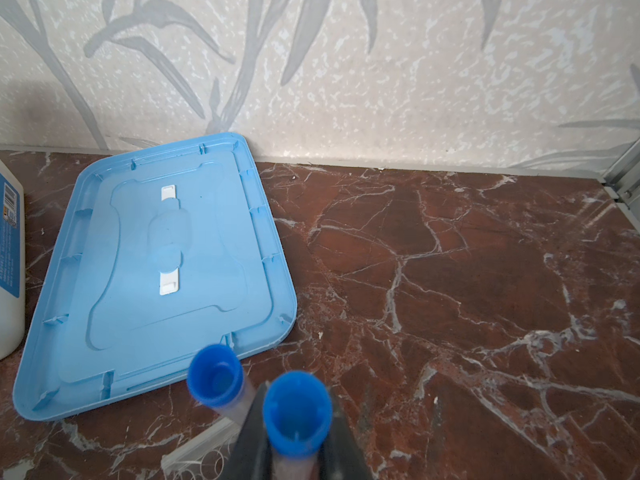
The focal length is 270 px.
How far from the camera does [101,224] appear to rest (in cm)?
31.4

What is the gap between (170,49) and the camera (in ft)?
1.12

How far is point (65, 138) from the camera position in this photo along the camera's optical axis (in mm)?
441

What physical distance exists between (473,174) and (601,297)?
0.596 ft

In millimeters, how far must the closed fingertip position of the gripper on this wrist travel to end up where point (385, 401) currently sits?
161

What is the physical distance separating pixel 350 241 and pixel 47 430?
1.042 feet

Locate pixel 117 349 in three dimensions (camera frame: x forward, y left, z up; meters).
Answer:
(0.228, 0.186, -0.094)

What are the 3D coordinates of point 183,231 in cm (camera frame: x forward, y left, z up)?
(31.2, 16.7, 0.9)

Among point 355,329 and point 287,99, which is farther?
point 287,99

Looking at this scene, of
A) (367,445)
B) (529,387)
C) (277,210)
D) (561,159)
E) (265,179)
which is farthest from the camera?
(561,159)

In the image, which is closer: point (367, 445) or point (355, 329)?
point (367, 445)

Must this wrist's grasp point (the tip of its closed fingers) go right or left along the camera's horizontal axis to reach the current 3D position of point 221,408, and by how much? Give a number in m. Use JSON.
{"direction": "left", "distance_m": 0.020}

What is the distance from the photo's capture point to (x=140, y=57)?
1.142 feet

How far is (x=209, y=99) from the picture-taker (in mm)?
386

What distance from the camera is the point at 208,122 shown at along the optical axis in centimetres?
41.0

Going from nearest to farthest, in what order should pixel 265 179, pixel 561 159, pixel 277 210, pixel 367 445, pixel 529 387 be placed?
pixel 367 445
pixel 529 387
pixel 277 210
pixel 265 179
pixel 561 159

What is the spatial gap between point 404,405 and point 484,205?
253mm

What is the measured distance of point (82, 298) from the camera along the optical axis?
10.02 inches

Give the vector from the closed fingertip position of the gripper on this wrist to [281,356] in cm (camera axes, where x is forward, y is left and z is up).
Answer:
(14.6, 2.4, -4.7)

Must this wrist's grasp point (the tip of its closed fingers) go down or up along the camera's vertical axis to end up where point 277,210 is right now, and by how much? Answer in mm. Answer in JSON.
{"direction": "up", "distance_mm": 87}

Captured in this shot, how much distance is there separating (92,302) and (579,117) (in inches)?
24.09

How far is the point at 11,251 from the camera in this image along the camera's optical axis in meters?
0.26

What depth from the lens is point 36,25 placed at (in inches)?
12.72

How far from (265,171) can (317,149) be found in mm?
96

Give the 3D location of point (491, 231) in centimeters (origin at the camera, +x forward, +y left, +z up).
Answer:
(33.6, -19.5, 1.0)

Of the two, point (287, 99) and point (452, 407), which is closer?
point (452, 407)

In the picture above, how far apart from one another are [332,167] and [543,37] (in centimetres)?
26.1
